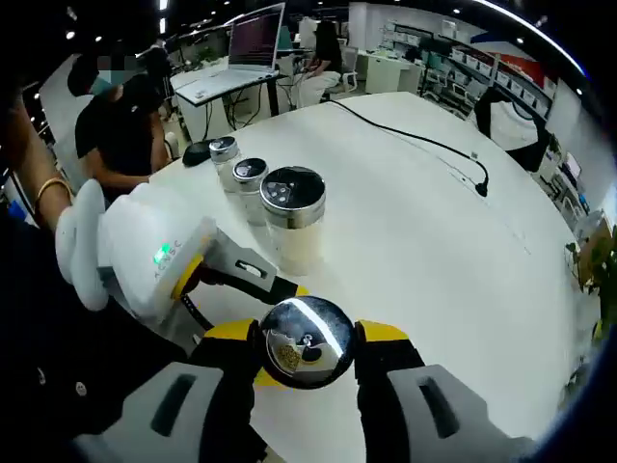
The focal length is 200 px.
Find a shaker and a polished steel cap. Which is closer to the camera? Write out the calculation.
Shaker: pixel (292, 192), depth ≈ 15.5 cm
Polished steel cap: pixel (307, 332), depth ≈ 10.1 cm
Compare the depths: 10.1 < 15.5
Closer: polished steel cap
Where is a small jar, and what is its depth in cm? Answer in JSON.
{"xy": [249, 171], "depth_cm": 22.6}
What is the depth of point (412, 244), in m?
0.267
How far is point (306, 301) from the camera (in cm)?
11.3
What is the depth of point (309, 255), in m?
0.207
